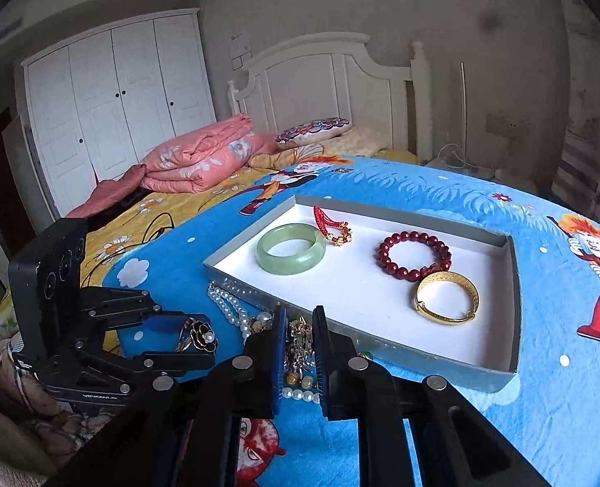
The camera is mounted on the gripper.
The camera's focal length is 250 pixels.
How far away from the viewer does point (135, 314) sit in meters? Answer: 0.183
Let me know the depth of the tray at (513, 293). Answer in meters. Answer: 0.157
What's the front-to-back distance from point (290, 426) to point (453, 228), relative to the camera in meters? Answer: 0.112
distance the tray at (513, 293) and point (341, 435)
Answer in meters. Answer: 0.178
Distance of point (152, 100) relative to point (217, 68) in meters? Answer: 0.635
